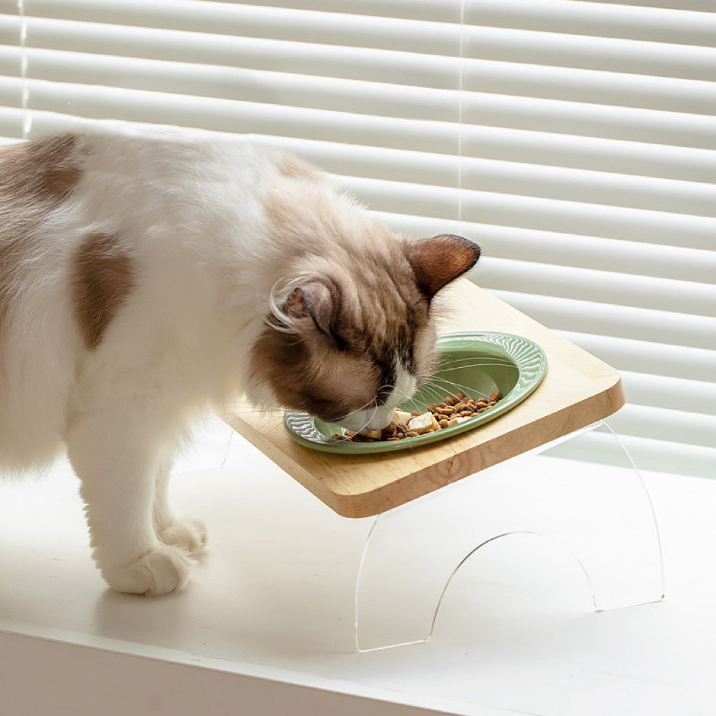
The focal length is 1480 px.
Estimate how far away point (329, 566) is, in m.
0.809
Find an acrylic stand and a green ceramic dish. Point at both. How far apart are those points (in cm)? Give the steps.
Acrylic stand: pixel (514, 516), depth ≈ 82.9 cm
Green ceramic dish: pixel (449, 378), depth ≈ 82.4 cm
Difference in the image plane ≈ 8.6 cm
Depth difference = 82.9 − 82.4 = 0.5 cm
Total distance = √(difference in the image plane² + depth difference²) = √(8.6² + 0.5²) = 8.6 cm
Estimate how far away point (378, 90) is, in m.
0.884
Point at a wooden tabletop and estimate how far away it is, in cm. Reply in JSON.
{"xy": [457, 454], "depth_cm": 71.4}
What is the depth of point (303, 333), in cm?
67.3
